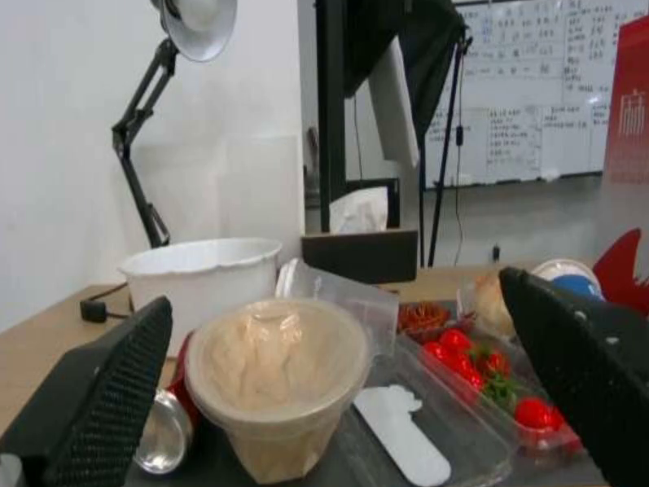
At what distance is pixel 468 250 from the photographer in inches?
118.07

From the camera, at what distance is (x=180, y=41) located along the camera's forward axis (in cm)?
53.8

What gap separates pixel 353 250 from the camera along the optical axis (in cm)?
75.9

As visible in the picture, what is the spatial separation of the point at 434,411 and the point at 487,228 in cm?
286.9

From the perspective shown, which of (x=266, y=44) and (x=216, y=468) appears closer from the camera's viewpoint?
(x=216, y=468)

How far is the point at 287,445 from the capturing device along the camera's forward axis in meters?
0.253

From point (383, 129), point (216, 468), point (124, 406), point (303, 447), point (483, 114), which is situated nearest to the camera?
point (124, 406)

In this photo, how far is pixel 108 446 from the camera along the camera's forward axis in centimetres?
7.9

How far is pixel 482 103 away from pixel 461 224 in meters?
0.663

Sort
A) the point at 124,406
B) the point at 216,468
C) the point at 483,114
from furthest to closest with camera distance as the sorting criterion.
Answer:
the point at 483,114 → the point at 216,468 → the point at 124,406

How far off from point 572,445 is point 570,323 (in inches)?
10.09

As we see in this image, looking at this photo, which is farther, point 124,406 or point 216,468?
point 216,468

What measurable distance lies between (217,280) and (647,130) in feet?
1.694

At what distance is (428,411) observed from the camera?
345 millimetres

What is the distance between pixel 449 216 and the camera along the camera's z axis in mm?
2939

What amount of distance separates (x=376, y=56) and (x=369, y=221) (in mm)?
447

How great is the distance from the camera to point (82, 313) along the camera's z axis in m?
0.631

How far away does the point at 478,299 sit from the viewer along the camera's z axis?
0.516 metres

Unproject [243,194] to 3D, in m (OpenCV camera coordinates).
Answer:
(-0.166, -0.073, 0.801)

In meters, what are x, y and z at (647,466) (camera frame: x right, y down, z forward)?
(0.056, 0.029, 0.071)

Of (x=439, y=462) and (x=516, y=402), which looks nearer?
(x=439, y=462)

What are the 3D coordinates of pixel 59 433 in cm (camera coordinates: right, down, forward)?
(-4.6, 2.5, 6.5)

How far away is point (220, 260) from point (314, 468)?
40.6 centimetres
